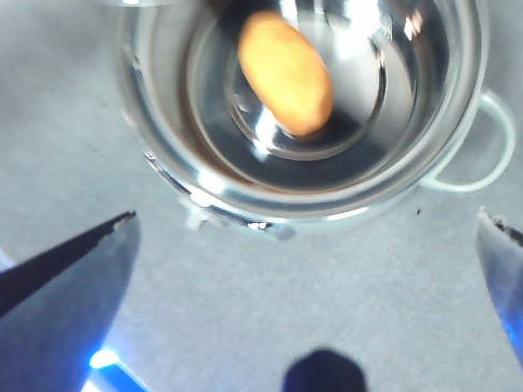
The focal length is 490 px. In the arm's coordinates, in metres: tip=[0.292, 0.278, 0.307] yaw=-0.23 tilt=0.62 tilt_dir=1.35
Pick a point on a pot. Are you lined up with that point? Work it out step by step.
Pot: pixel (461, 67)
Spot straight below the gripper: (317, 245)
Offset right in the image ≈ 0.093 m
Offset up in the image ≈ 0.111 m
Image right, in the arm's axes = (cos(yaw), sin(yaw)) = (cos(-0.23), sin(-0.23)) = (0.974, -0.228)
Image up, in the arm's axes = (-sin(yaw), cos(yaw)) = (0.228, 0.974)
Move = offset right × image right + offset up × image up = 0.093 × (0.974, -0.228) + 0.111 × (0.228, 0.974) = (0.116, 0.087) m
Target = tip + move = (0.292, 0.278) + (0.116, 0.087) = (0.408, 0.365) m
Distance to move = √(0.116² + 0.087²) = 0.145 m
Lined up (within 0.02 m)? 0.145 ≥ 0.02, so no
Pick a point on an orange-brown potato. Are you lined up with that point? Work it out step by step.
Orange-brown potato: pixel (285, 77)
Spot straight below the gripper: (317, 245)
Offset right in the image ≈ -0.024 m
Offset up in the image ≈ 0.111 m
Image right, in the arm's axes = (cos(yaw), sin(yaw)) = (cos(-0.23), sin(-0.23)) = (0.974, -0.228)
Image up, in the arm's axes = (-sin(yaw), cos(yaw)) = (0.228, 0.974)
Move = offset right × image right + offset up × image up = -0.024 × (0.974, -0.228) + 0.111 × (0.228, 0.974) = (0.002, 0.114) m
Target = tip + move = (0.292, 0.278) + (0.002, 0.114) = (0.294, 0.392) m
Distance to move = √(0.002² + 0.114²) = 0.114 m
Lined up (within 0.02 m)? 0.114 ≥ 0.02, so no
